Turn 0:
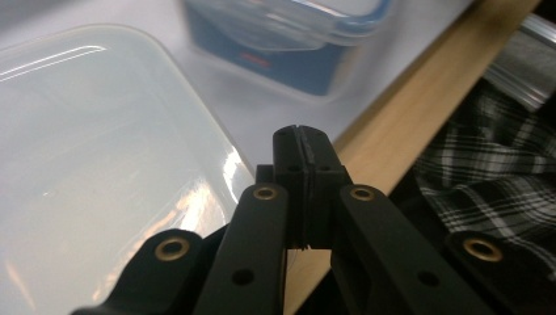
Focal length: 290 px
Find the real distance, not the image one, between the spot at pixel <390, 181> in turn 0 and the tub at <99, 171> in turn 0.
177 millimetres

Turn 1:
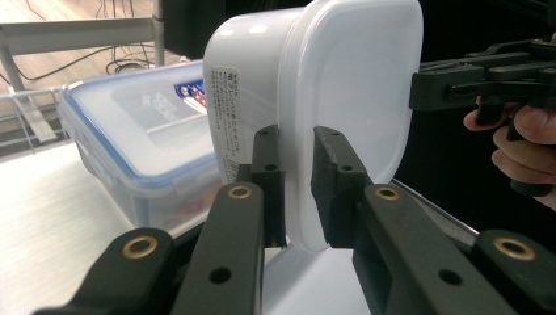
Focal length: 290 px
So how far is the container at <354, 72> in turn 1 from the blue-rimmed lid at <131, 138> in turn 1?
141 millimetres

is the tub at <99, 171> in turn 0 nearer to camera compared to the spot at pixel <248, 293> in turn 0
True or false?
False

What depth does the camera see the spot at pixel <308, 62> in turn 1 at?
109 millimetres

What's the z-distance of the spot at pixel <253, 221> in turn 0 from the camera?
69 millimetres

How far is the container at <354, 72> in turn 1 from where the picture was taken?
160 millimetres

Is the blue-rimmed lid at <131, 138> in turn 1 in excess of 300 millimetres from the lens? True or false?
False

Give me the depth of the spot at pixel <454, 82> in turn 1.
170 millimetres

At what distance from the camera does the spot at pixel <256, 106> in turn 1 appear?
140 millimetres

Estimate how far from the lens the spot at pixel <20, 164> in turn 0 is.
155 millimetres

